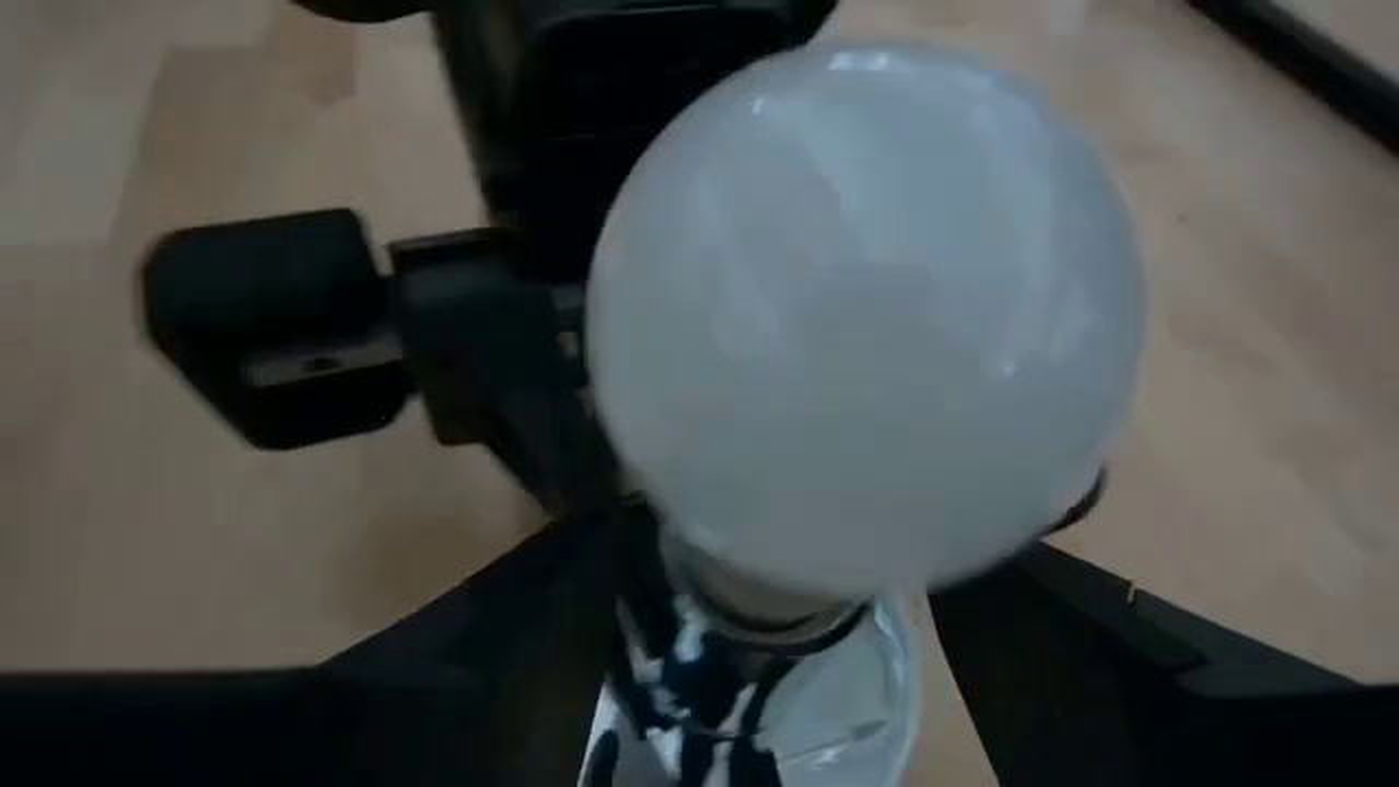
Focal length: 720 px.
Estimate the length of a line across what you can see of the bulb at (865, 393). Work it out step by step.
True span ≈ 5.0 cm
Opposite edges: (865, 47), (865, 595)
Span in pixels = 595 - 47 = 548 px
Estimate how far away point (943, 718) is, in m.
0.19
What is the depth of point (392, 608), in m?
0.19
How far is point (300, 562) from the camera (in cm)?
19.8
